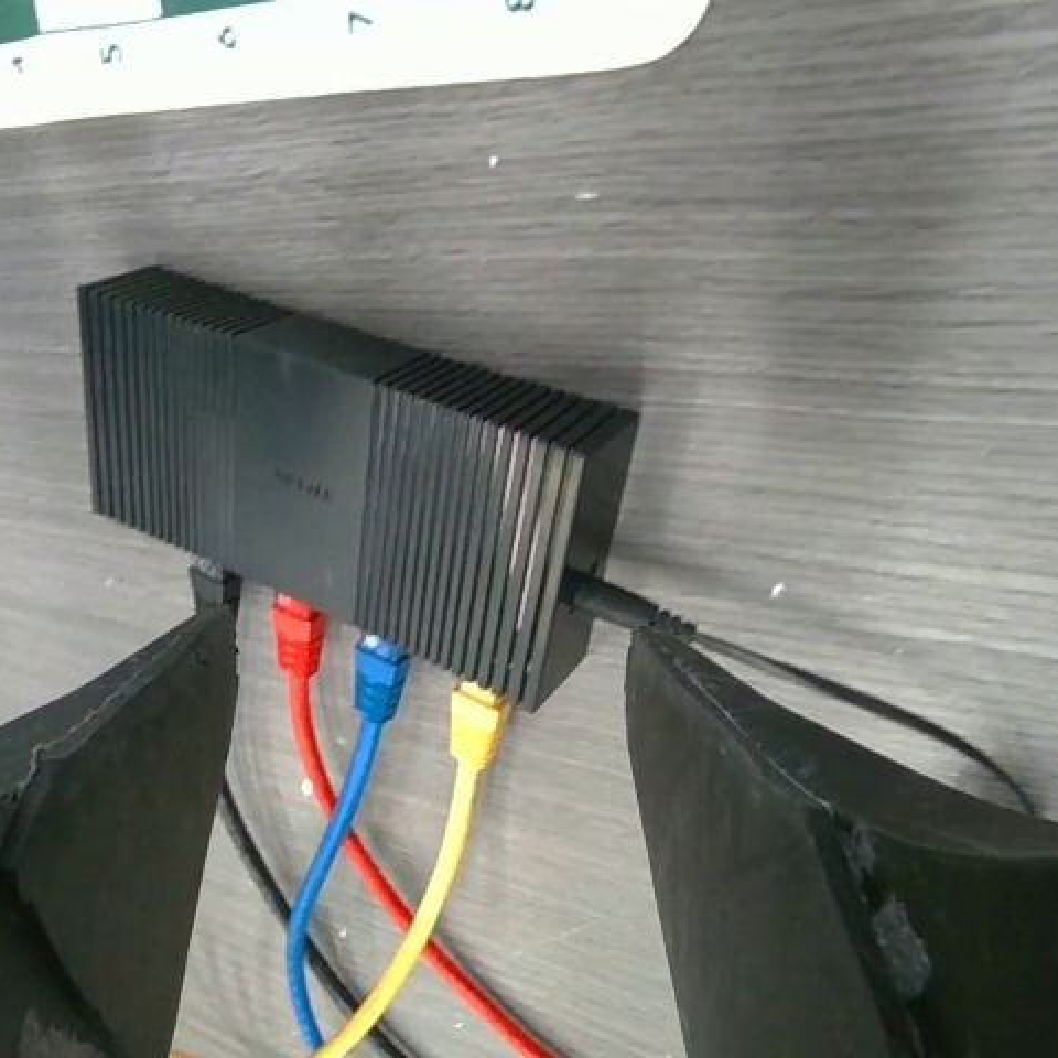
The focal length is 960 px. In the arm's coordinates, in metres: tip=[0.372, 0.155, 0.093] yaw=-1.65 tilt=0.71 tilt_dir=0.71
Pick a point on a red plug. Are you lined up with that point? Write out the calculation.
Red plug: at (300, 622)
Going straight down, the gripper lands at: (563, 526)
Gap right in the image ≈ -0.079 m
Gap up in the image ≈ -0.049 m
Image right, in the arm's axes = (cos(yaw), sin(yaw)) = (cos(-1.65), sin(-1.65)) = (-0.079, -0.997)
Image up, in the arm's axes = (-sin(yaw), cos(yaw)) = (0.997, -0.079)
Move = gap right · image right + gap up · image up = -0.079 · (-0.079, -0.997) + (-0.049) · (0.997, -0.079) = (-0.043, 0.083) m
Target = tip + move = (0.372, 0.155) + (-0.043, 0.083) = (0.329, 0.238) m
Length of the move = √((-0.043)² + 0.083²) = 0.093 m
Lined up (within 0.02 m)? 0.093 ≥ 0.02, so no
